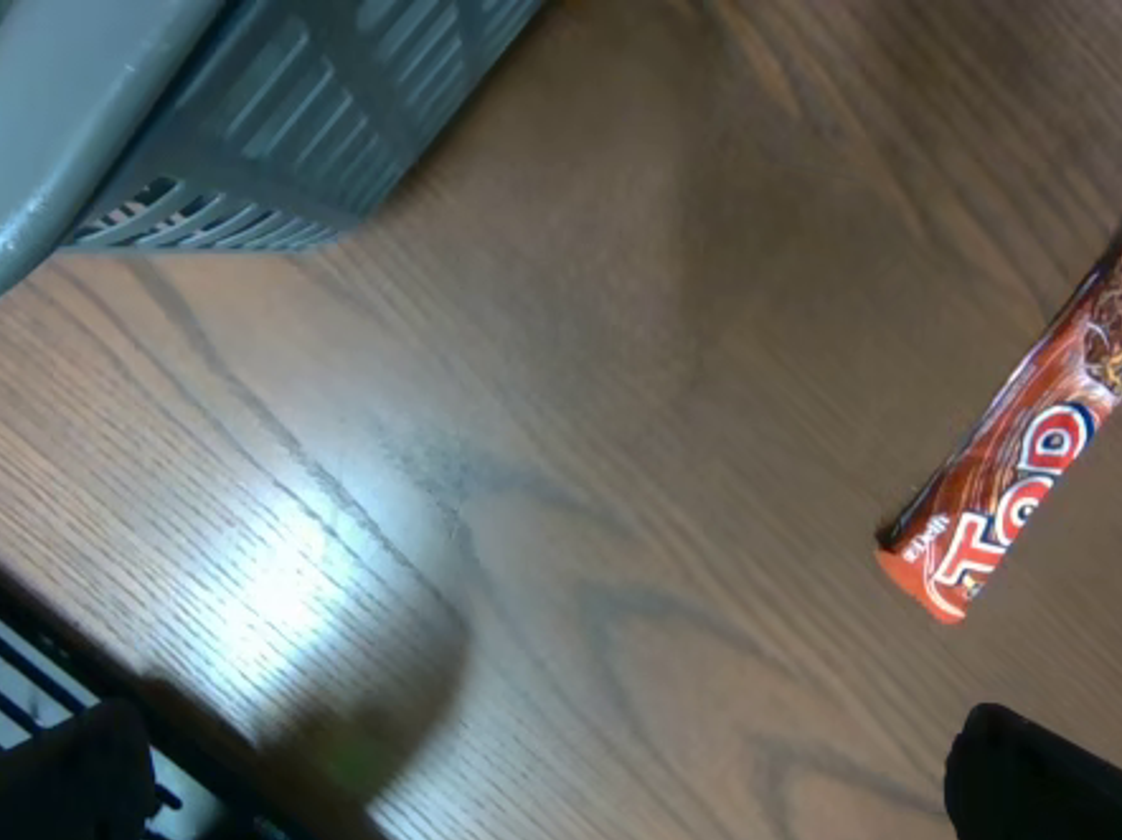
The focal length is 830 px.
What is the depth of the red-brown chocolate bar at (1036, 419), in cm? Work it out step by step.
Real span ≈ 4.0 cm
Edges: (1001, 391), (1078, 453)
Apparent span = √((1078 - 1001)² + (453 - 391)²) = 99 px
Distance = focal length × real span / apparent span = 830 × 4.0 / 99 = 33.5 cm
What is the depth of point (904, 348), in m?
0.365
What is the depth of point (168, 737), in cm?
37.7
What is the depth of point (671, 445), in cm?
37.1
